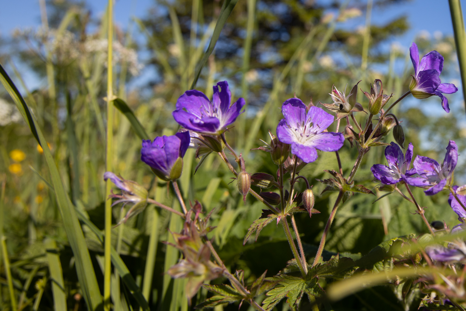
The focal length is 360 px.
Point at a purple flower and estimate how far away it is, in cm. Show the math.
Position in the image: (207, 110)
Edge pixels: (172, 116), (243, 104)
Apparent span = √((243 − 172)² + (116 − 104)²) = 72 px
Physical span ≈ 2.8 cm
Depth = focal length × physical span / apparent span = 360 × 2.8 / 72 = 14.0 cm
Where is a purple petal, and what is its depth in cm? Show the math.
Position in the image: (327, 141)
Edge pixels: (305, 144), (344, 140)
Apparent span = √((344 − 305)² + (144 − 140)²) = 39 px
Physical span ≈ 1.4 cm
Depth = focal length × physical span / apparent span = 360 × 1.4 / 39 = 12.9 cm
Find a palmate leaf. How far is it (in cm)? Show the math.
Position in the image: (260, 224)
Edge pixels: (242, 244), (272, 211)
Apparent span = √((272 − 242)² + (244 − 211)²) = 45 px
Physical span ≈ 1.7 cm
Depth = focal length × physical span / apparent span = 360 × 1.7 / 45 = 13.6 cm
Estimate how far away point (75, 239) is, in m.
0.163
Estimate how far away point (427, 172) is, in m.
0.140
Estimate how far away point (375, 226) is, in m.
0.217
